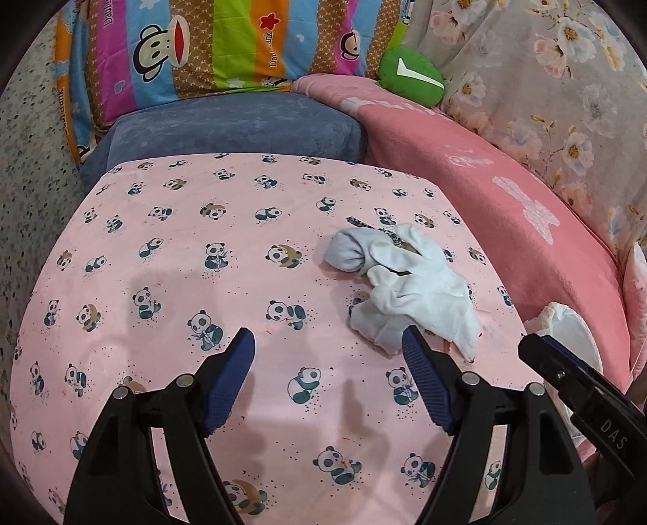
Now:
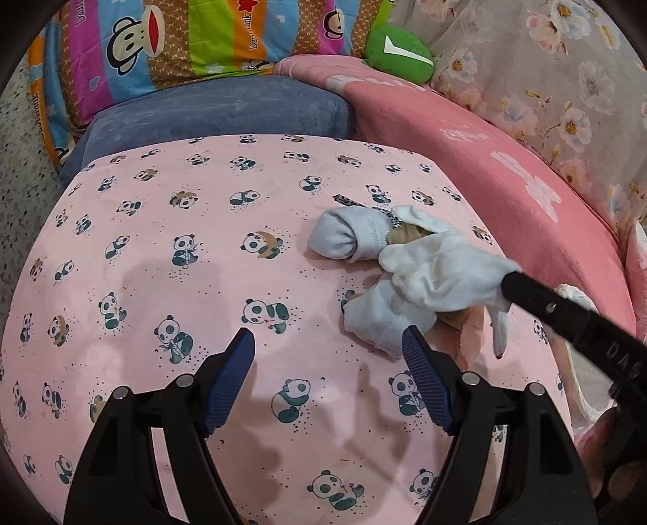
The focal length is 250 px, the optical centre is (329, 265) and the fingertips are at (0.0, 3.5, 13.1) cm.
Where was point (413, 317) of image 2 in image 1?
[407, 320]
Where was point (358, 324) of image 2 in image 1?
[362, 325]
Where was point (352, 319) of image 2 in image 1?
[357, 321]
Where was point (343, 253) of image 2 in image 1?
[352, 266]
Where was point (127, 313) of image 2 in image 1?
[162, 306]
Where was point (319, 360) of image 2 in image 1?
[329, 353]
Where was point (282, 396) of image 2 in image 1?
[297, 381]
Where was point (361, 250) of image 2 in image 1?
[368, 265]
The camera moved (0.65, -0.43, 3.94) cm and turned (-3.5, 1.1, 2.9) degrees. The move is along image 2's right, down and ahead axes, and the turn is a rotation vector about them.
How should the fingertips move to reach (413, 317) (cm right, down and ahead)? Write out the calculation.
In image 1: (407, 320)
Lens distortion: small
With the camera's turn undone = (407, 320) rotated by (3.5, -1.1, -2.9) degrees = (403, 300)
Shift in y = 300 - 317 = -17 px
Pixels from centre = 300 - 265 = 35 px
Depth = (focal length * move down - pixels from centre * move ahead) / shift = (250 * (-0.43) - 35 * 3.94) / (-17) = (-107.5 - 137.9) / (-17) = -245.4 / (-17) = 14.4 cm
Right of the camera: about 5.2 cm
Down from the camera: about 3.2 cm
Offset = (right, down, depth) - fingertips = (5.2, 3.2, 14.4) - (0.0, 3.5, 13.1) = (5.2, -0.3, 1.3) cm
Between the fingers? no
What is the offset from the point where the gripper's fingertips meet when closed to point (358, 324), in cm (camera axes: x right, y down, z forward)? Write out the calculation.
In image 1: (362, 325)
Lens distortion: too large to triangulate
Depth by eye: about 16.5 cm
Right of the camera = (x - centre x) * depth / focal length = (358 - 329) * 16.5 / 250 = 1.9 cm
Down from the camera = (y - centre y) * depth / focal length = (324 - 265) * 16.5 / 250 = 3.9 cm
Offset = (right, down, depth) - fingertips = (1.9, 3.9, 16.5) - (0.0, 3.5, 13.1) = (1.9, 0.4, 3.4) cm
Between the fingers? no
